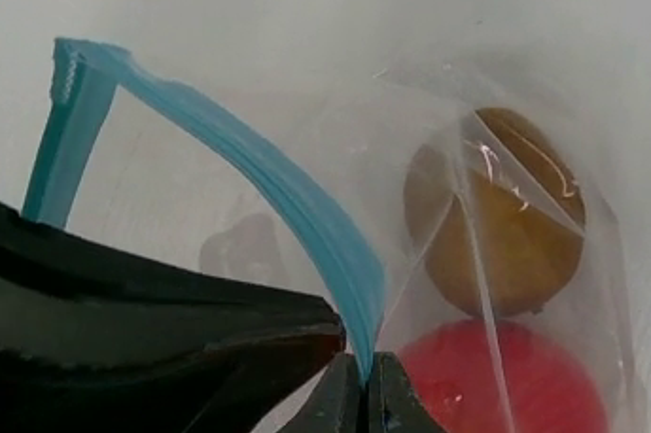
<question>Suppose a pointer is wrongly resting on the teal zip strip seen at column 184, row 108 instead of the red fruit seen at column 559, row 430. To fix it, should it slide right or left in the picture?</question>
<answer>right</answer>
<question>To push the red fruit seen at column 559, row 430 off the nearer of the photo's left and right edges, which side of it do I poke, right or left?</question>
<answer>left</answer>
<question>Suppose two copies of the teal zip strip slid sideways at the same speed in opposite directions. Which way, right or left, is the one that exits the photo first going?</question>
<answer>left</answer>
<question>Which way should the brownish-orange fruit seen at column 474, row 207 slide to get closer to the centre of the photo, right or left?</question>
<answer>left</answer>
